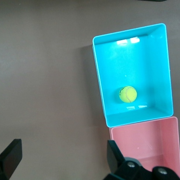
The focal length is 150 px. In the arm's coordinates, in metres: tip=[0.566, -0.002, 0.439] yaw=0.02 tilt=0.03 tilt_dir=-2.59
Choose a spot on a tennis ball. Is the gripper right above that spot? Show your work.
Tennis ball: at (128, 94)
Going straight down, the gripper lands at: (74, 91)
Gap right in the image ≈ 0.203 m
Gap up in the image ≈ -0.005 m
Image right, in the arm's axes = (cos(yaw), sin(yaw)) = (cos(0.02), sin(0.02)) = (1.000, 0.020)
Image up, in the arm's axes = (-sin(yaw), cos(yaw)) = (-0.020, 1.000)
Move = gap right × image right + gap up × image up = 0.203 × (1.000, 0.020) + (-0.005) × (-0.020, 1.000) = (0.203, -0.001) m
Goal = tip + move = (0.566, -0.002) + (0.203, -0.001) = (0.769, -0.003) m
Length of the move = √(0.203² + (-0.001)²) = 0.203 m
Lined up (within 0.02 m)? 0.203 ≥ 0.02, so no
